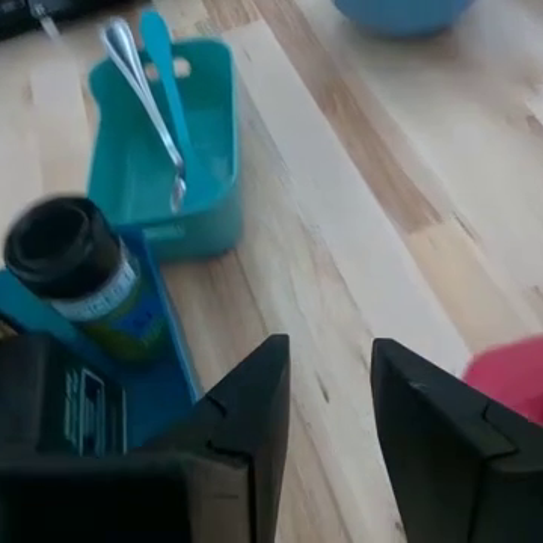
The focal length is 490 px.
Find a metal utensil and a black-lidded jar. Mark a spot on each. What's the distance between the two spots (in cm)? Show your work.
Metal utensil: pixel (116, 35), depth ≈ 34.7 cm
Black-lidded jar: pixel (70, 261), depth ≈ 19.9 cm
Offset across the image ≈ 16.8 cm
Depth offset = 34.7 − 19.9 = 14.8 cm
Distance = √(offset across the image² + depth offset²) = √(16.8² + 14.8²) = 22.4 cm
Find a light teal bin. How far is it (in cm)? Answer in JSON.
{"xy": [193, 233], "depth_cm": 28.7}
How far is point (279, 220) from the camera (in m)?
0.327
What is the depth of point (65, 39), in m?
0.470
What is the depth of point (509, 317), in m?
0.273
